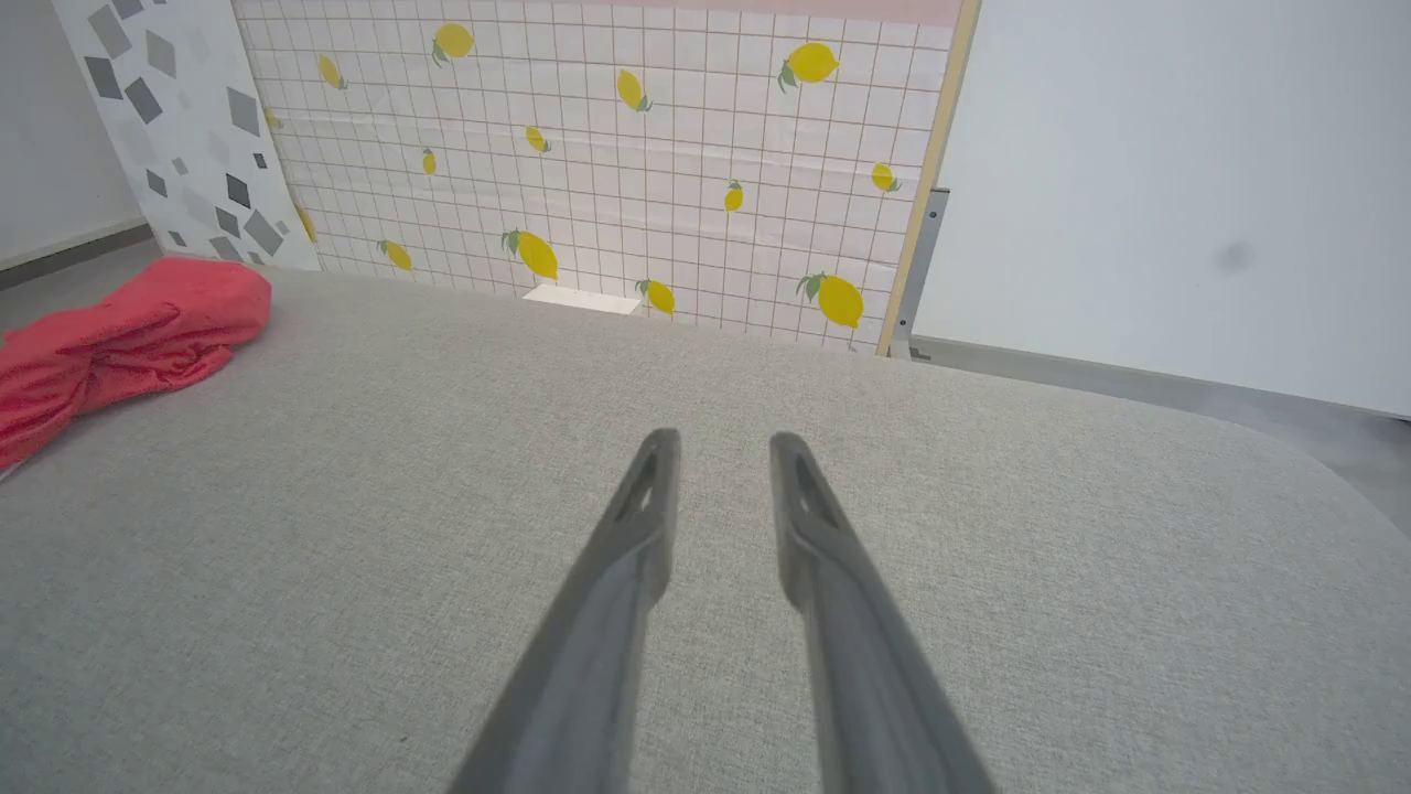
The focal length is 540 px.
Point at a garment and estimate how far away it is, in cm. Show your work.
Pixel: (110, 342)
Edge pixels: (99, 304), (143, 395)
Apparent size = √((143 − 99)² + (395 − 304)²) = 101 px
Physical size ≈ 6.6 cm
Depth = focal length × physical size / apparent size = 540 × 6.6 / 101 = 35.3 cm
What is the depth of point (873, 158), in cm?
82.0
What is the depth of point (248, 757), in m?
0.196
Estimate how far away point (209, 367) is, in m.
0.382
